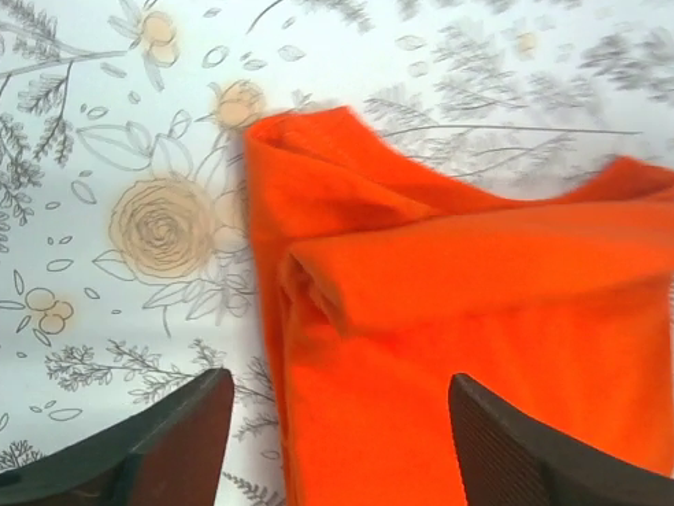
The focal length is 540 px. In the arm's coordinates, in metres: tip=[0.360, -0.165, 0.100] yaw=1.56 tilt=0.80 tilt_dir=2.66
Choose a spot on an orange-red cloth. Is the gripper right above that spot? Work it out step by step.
Orange-red cloth: at (404, 279)
Where the gripper would land: (250, 325)
Error right in the picture ≈ 0.036 m
Error up in the picture ≈ 0.025 m
Picture right, in the arm's axes = (cos(yaw), sin(yaw)) = (cos(1.56), sin(1.56)) = (0.011, 1.000)
Picture up, in the arm's axes = (-sin(yaw), cos(yaw)) = (-1.000, 0.011)
Move = error right × picture right + error up × picture up = 0.036 × (0.011, 1.000) + 0.025 × (-1.000, 0.011) = (-0.025, 0.036) m
Goal = tip + move = (0.360, -0.165) + (-0.025, 0.036) = (0.335, -0.129) m
Distance to move = √((-0.025)² + 0.036²) = 0.044 m
Lined up (within 0.02 m)? 0.044 ≥ 0.02, so no
